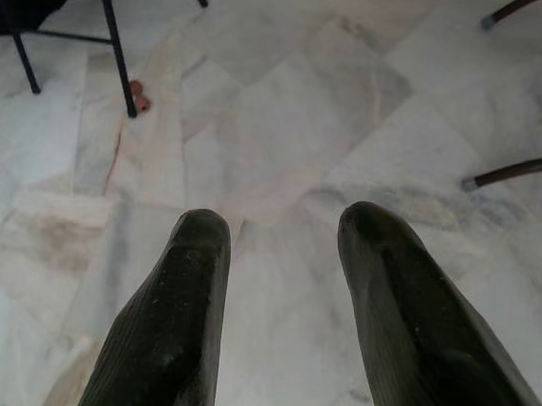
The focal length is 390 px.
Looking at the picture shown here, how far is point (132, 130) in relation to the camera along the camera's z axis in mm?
1001

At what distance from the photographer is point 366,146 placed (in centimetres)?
82.7

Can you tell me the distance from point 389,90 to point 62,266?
33.21 inches

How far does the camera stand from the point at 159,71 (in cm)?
107.4

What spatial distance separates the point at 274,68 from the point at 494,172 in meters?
0.553

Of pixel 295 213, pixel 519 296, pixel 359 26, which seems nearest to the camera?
pixel 519 296

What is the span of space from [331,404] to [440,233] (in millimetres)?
351

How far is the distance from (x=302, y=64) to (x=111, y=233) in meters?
0.605

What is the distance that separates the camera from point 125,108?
1.041m

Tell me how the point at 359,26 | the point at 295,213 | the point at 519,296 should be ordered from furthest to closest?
the point at 359,26, the point at 295,213, the point at 519,296

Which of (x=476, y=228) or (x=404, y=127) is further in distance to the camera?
(x=404, y=127)

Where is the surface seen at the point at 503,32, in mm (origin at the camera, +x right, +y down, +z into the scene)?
(515, -378, 871)

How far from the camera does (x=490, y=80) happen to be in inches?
33.19

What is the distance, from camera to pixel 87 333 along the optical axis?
0.792 metres

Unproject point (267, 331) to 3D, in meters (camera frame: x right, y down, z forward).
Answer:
(-0.006, 0.234, 0.701)

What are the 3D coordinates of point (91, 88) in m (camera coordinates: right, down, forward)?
(-0.525, -0.335, 1.117)

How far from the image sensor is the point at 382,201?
765 mm

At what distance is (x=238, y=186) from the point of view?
852 millimetres

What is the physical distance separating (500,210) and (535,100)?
29.0 centimetres

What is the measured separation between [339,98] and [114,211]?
0.582 metres

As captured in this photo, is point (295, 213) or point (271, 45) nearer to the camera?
point (295, 213)

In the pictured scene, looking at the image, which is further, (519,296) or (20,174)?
(20,174)

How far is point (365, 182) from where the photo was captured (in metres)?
0.792
